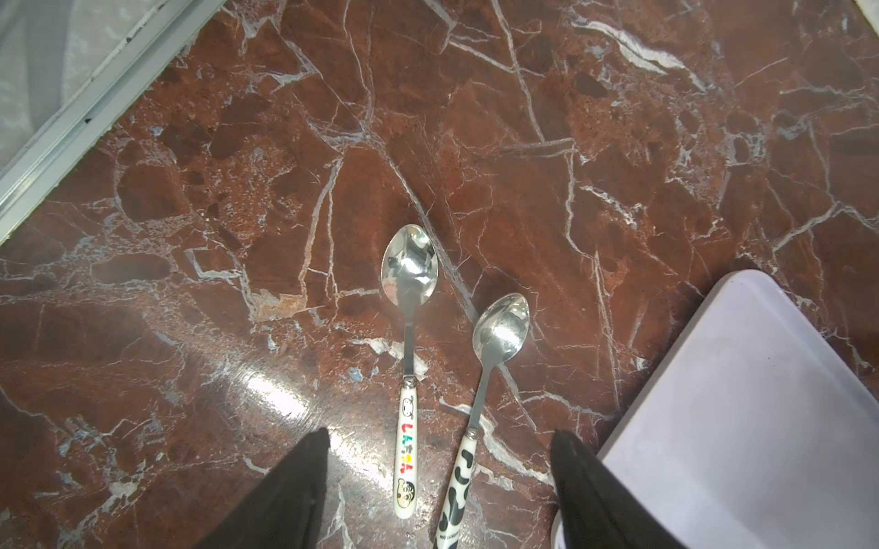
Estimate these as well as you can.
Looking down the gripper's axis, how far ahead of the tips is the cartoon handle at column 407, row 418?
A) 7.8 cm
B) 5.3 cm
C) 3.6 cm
A
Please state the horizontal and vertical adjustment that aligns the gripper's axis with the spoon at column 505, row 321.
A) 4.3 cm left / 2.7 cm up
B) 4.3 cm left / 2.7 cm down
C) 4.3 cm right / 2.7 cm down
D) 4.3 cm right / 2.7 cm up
C
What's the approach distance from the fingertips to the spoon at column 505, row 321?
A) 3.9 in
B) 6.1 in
A
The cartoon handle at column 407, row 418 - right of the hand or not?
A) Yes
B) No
B
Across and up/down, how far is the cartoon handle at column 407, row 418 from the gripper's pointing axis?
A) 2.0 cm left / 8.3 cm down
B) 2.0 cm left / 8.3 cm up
A
